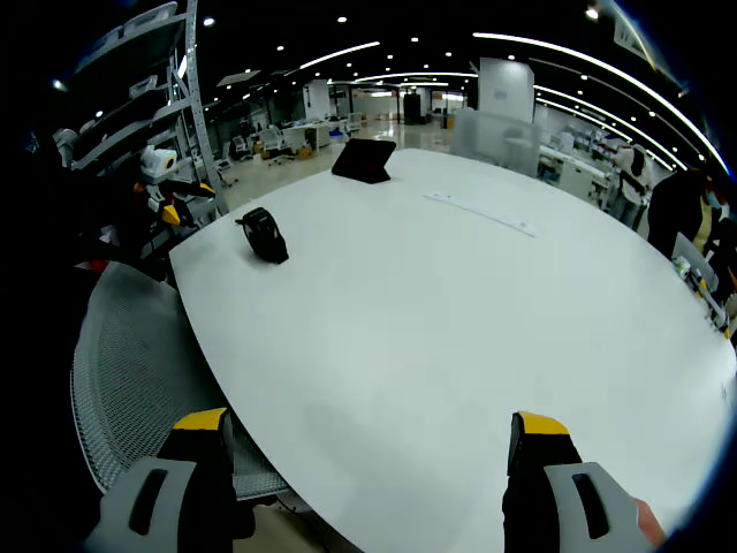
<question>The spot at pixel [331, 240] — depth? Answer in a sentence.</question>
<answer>The camera sees the spot at pixel [331, 240] at a depth of 420 mm.</answer>
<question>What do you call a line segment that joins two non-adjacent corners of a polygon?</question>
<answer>It is called a diagonal.</answer>
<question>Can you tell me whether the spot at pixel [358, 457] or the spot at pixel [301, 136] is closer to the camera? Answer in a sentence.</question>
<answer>Between the spot at pixel [301, 136] and the spot at pixel [358, 457], the nearer to the camera turns out to be the spot at pixel [358, 457].</answer>
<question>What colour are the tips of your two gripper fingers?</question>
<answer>Yellow</answer>
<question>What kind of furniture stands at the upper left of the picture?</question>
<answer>A metal shelving rack</answer>
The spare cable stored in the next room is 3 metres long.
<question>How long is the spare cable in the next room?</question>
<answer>3 metres</answer>
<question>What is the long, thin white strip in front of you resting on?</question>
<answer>The white tabletop</answer>
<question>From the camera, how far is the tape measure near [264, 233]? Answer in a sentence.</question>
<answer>Along the camera's viewing axis, the tape measure near [264, 233] is 373 mm out.</answer>
